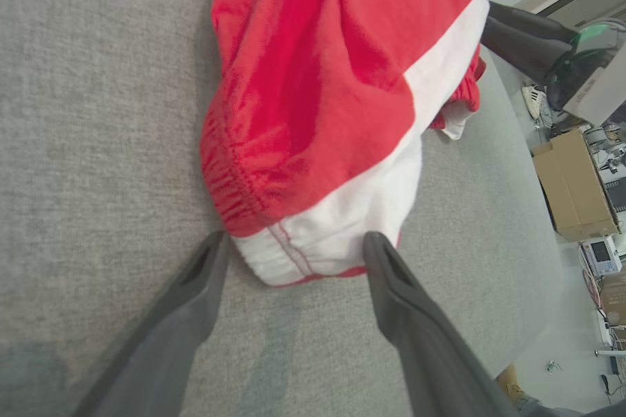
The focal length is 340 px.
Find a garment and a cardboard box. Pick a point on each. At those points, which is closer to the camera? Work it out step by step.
Garment: at (348, 58), depth ~ 11.2 cm
Cardboard box: at (583, 214), depth ~ 191.8 cm
Compare the depths: 11.2 < 191.8
Closer: garment
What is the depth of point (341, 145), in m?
0.10
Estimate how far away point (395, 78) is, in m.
0.11
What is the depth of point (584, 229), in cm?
198.3
